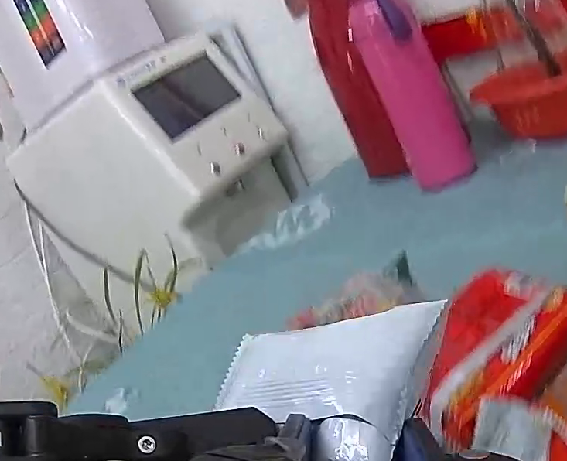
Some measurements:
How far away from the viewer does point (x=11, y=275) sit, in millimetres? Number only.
1034
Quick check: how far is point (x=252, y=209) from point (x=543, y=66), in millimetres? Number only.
464
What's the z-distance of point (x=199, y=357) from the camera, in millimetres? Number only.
462
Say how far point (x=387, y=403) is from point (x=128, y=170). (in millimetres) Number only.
709
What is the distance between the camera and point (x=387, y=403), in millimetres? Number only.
120
